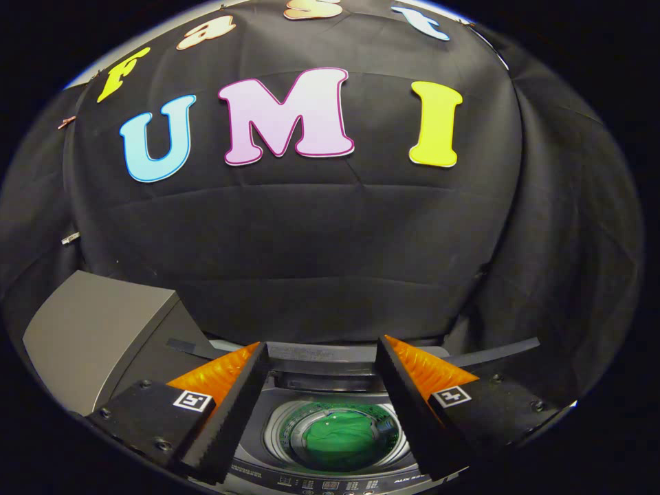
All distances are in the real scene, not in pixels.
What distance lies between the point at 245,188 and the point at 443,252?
67.9cm

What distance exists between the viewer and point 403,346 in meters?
0.127

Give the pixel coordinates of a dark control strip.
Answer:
[331, 485]

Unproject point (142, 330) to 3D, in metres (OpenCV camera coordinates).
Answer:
(-0.210, 0.104, 0.170)

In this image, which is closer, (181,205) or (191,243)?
(181,205)

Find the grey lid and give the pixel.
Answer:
[83, 337]

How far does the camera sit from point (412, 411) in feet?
0.214

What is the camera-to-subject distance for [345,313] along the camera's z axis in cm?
84.7

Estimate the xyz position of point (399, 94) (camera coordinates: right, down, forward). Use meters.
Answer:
(0.196, -0.486, 0.457)

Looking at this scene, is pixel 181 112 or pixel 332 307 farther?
pixel 332 307

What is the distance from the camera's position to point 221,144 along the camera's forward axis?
1.719ft

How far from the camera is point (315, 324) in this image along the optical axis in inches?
34.67

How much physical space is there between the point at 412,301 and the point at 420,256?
236 millimetres

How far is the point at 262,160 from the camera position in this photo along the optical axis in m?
0.558

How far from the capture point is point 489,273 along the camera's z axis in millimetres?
709

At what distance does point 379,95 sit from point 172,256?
92.0cm

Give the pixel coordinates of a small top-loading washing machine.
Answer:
(282, 474)

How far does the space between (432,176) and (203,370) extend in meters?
0.689

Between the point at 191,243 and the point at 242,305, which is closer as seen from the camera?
the point at 191,243

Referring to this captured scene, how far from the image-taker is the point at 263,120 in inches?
19.56
